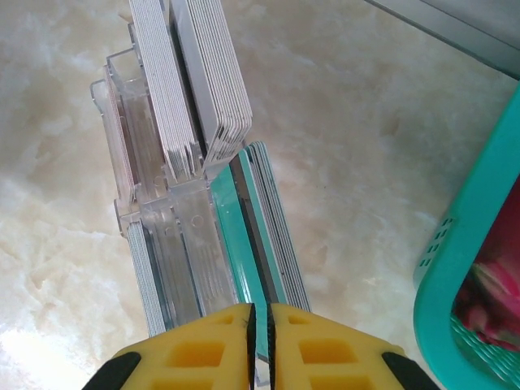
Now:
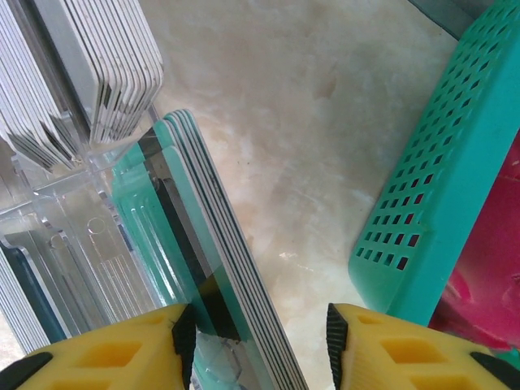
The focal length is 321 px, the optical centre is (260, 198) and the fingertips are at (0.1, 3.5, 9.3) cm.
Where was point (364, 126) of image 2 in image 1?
[426, 157]
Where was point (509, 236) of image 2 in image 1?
out of view
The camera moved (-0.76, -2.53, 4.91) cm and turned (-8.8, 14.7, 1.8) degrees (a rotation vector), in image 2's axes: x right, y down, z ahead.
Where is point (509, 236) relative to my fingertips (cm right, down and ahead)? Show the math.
Same point in image 1: out of view, so can't triangulate
Depth by eye ~ 13.6 cm
Right of the camera ~ 10.7 cm
Down from the camera ~ 1.6 cm
Offset = (right, down, depth) - fingertips = (10.7, 1.6, 13.6) - (0.1, 3.5, 9.3) = (10.6, -1.9, 4.3) cm
Is that point where the fingertips would close? no
